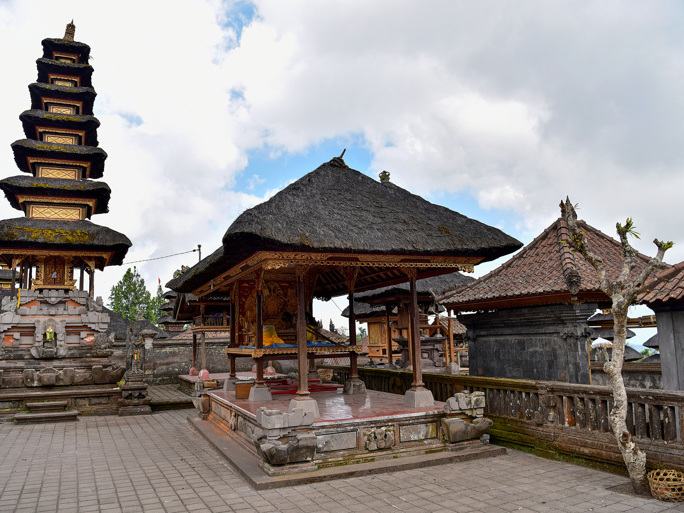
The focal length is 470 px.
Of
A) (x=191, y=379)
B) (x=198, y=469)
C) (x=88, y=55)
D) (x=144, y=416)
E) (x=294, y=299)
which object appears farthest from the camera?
(x=88, y=55)

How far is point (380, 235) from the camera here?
787 cm

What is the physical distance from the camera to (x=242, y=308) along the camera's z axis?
1129cm

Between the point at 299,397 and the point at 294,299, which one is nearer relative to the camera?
the point at 299,397

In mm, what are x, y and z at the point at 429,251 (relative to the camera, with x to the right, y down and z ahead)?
(1456, -89, 7950)

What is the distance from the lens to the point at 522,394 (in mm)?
7955

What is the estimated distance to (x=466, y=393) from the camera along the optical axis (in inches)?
314

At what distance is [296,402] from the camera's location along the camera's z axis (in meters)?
7.39

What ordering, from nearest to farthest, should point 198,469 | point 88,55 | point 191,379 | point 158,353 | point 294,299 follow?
point 198,469 → point 294,299 → point 191,379 → point 158,353 → point 88,55

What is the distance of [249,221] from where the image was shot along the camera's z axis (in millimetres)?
7024

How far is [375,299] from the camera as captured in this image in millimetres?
17968

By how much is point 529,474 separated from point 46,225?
24303 mm

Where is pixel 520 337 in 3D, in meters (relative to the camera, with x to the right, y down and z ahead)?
(3.70, 1.69, 9.85)

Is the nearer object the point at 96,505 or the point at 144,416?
the point at 96,505

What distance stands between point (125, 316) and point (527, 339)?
45334 mm

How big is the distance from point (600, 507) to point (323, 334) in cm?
656

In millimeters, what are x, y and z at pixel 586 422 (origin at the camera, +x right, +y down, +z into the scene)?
(3577, 2425, 6989)

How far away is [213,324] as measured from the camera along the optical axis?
18320 millimetres

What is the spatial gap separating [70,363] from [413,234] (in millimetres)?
13937

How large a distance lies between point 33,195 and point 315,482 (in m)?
24.3

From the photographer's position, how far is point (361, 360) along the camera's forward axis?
25965mm

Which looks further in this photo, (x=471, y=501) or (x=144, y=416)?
(x=144, y=416)

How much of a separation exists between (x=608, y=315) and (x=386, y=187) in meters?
8.36
